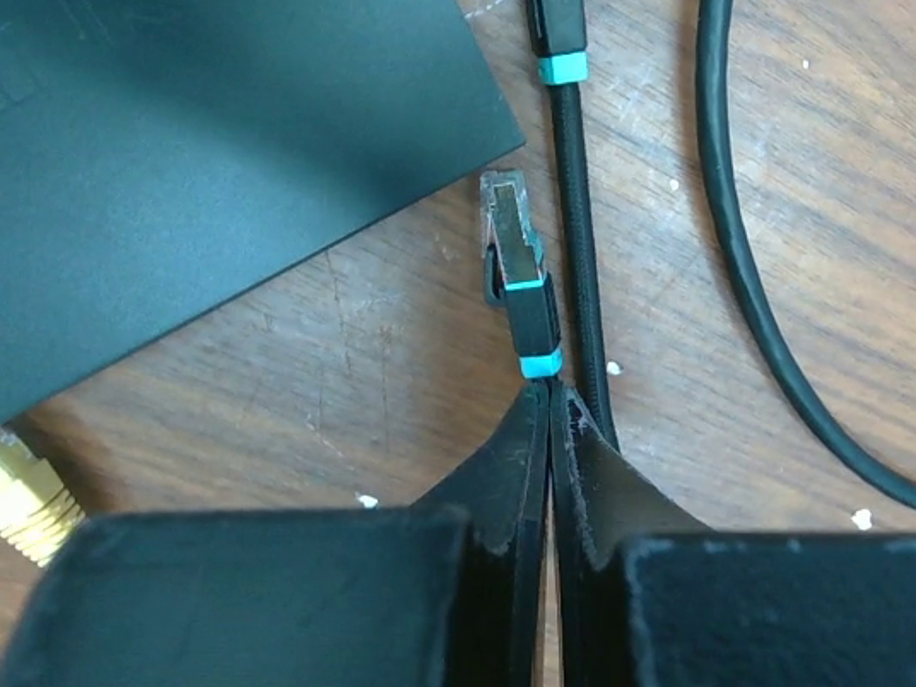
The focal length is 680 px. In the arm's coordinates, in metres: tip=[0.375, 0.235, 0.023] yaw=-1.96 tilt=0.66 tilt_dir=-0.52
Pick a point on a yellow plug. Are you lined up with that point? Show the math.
Yellow plug: at (38, 513)
Where the gripper would land if lowered vertically: (545, 385)
Error right in the image: about -0.108 m
Error up in the image: about -0.021 m
Image right, in the arm's axes = (cos(yaw), sin(yaw)) = (cos(-1.96), sin(-1.96)) = (-0.379, -0.925)
Image up, in the arm's axes = (-sin(yaw), cos(yaw)) = (0.925, -0.379)
Move = error right * image right + error up * image up = -0.108 * (-0.379, -0.925) + (-0.021) * (0.925, -0.379) = (0.022, 0.108) m
Target = tip + move = (0.375, 0.235) + (0.022, 0.108) = (0.397, 0.343) m
Length of the move = sqrt(0.022^2 + 0.108^2) = 0.110 m
Lined up (within 0.02 m)? 0.110 >= 0.02, so no
